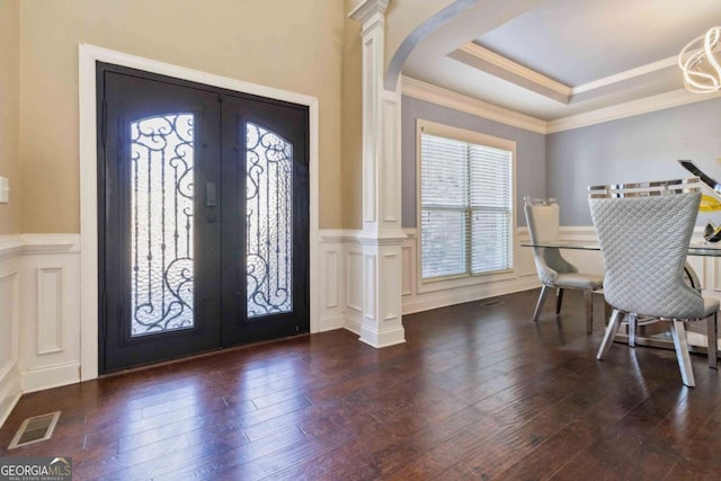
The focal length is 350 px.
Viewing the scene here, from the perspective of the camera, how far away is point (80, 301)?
2.14 m

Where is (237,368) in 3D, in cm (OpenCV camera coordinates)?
(-82, 85, 229)

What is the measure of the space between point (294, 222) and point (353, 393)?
1.52m

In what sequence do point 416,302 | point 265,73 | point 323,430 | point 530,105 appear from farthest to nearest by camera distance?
1. point 530,105
2. point 416,302
3. point 265,73
4. point 323,430

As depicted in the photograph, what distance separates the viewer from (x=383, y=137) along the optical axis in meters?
2.74

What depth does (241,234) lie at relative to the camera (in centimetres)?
269

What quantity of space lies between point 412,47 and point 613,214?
181 cm

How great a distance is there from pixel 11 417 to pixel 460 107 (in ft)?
15.1

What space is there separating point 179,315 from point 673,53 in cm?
528

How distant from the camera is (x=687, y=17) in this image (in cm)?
296

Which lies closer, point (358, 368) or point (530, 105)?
point (358, 368)

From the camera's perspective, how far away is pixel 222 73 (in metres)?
2.58

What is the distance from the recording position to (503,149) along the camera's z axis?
4691 millimetres

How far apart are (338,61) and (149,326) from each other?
266cm

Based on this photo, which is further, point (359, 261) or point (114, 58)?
point (359, 261)

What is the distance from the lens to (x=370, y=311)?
2.83 meters

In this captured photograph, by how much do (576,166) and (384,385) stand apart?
4.62 meters

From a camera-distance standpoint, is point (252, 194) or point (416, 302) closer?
point (252, 194)

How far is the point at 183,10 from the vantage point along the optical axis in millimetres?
2420

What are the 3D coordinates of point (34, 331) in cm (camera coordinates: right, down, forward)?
(-190, 53, 202)

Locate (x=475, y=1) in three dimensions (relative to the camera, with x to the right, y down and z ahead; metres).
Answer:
(0.73, -1.52, 2.20)

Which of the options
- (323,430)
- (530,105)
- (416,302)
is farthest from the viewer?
(530,105)

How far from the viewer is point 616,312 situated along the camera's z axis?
235cm
